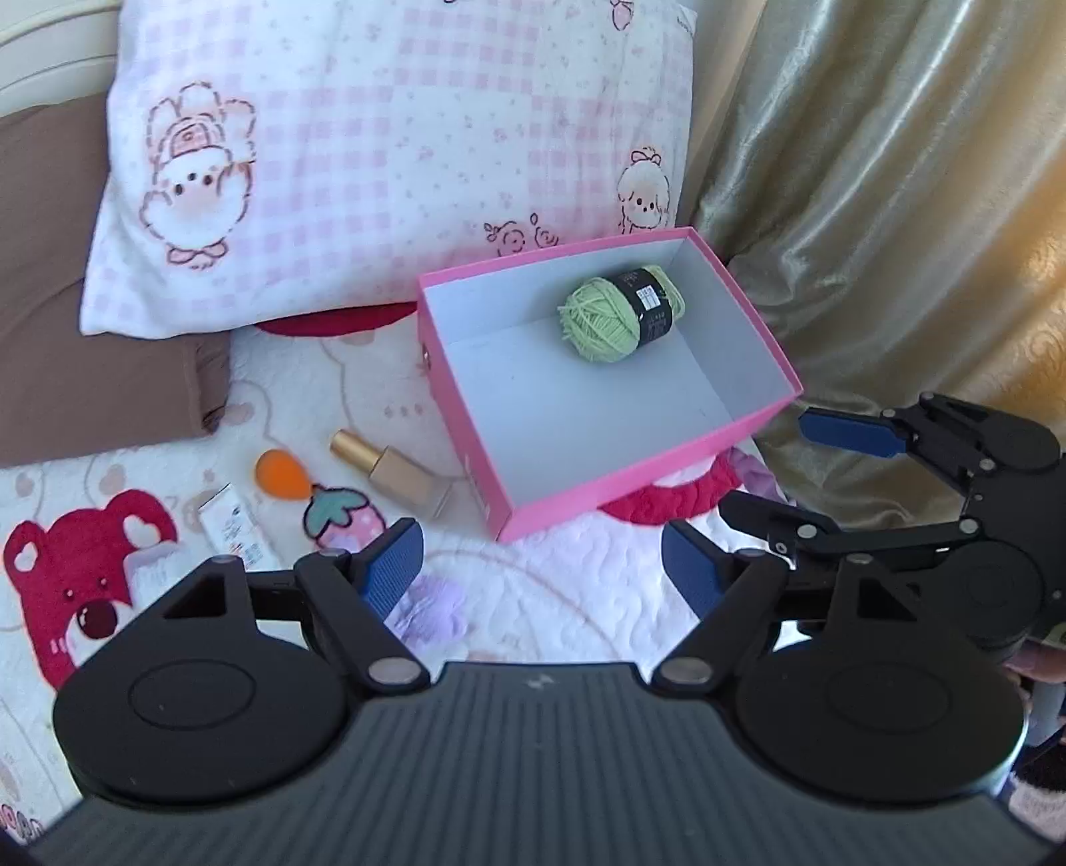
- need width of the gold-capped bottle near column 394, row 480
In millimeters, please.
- 36 mm
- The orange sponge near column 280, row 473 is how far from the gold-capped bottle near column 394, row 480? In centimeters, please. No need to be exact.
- 10 cm
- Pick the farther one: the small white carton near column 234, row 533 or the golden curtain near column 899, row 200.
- the golden curtain
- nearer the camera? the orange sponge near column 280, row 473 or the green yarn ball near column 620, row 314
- the orange sponge
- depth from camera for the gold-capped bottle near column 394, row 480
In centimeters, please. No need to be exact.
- 39 cm
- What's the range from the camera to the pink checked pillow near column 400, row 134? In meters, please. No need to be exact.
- 0.37 m
